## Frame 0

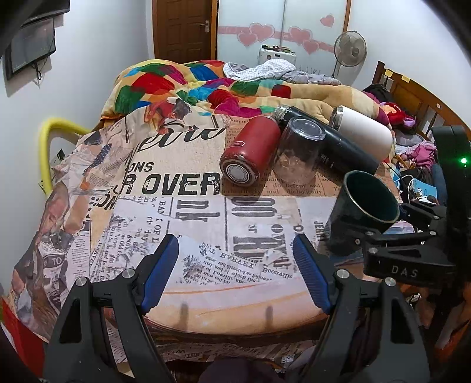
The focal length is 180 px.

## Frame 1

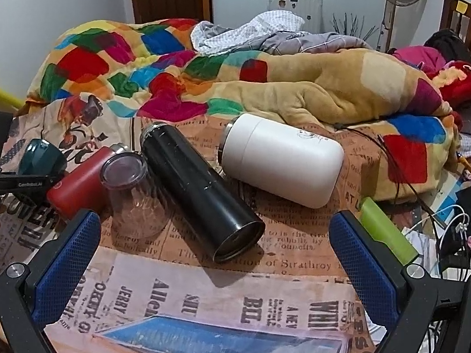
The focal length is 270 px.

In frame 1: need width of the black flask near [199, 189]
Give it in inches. Best guess: 2.2 inches.
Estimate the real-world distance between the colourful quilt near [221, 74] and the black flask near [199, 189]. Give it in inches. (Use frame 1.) My estimate is 22.1 inches.
